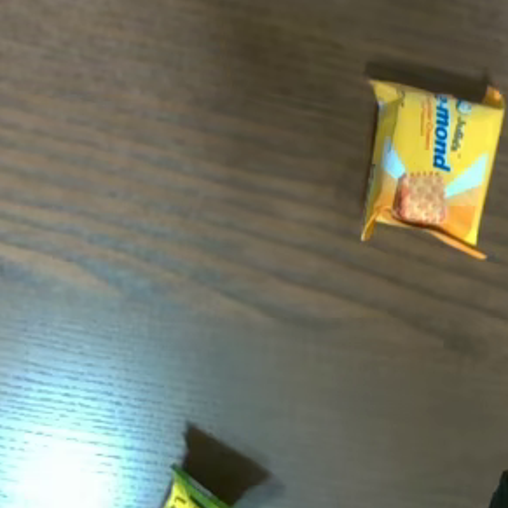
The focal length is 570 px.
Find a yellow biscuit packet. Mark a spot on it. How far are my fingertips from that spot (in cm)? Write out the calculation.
Where the fingertips would meet: at (218, 498), depth ≈ 9.5 cm
Yellow biscuit packet: at (435, 128), depth ≈ 24.3 cm
Ahead = object depth - fingertip depth = 24.3 - 9.5 = 14.8 cm
Right of the fingertips ≈ 9.2 cm
Down from the fingertips ≈ -10.7 cm
Total distance = √(ahead² + right² + down²) = √(14.8² + 9.2² + (-10.7)²) = 20.4 cm
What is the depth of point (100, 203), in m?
0.265
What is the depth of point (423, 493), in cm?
29.0
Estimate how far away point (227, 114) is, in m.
0.264
